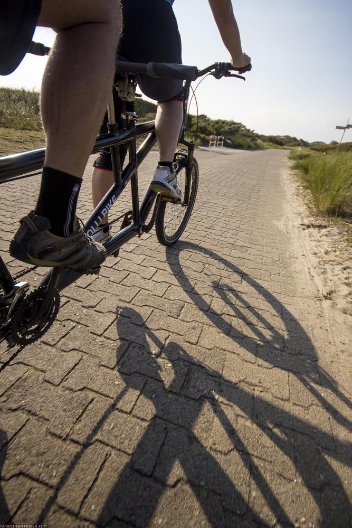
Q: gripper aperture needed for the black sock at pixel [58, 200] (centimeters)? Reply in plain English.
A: roughly 9.7 cm
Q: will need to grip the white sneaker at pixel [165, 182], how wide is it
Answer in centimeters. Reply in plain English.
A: Around 11.2 cm, I'd say.
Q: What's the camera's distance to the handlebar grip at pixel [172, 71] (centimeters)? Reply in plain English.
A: About 92.2 cm from the camera.
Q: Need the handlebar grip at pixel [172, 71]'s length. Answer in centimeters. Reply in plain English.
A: Around 14.1 cm, longest side.
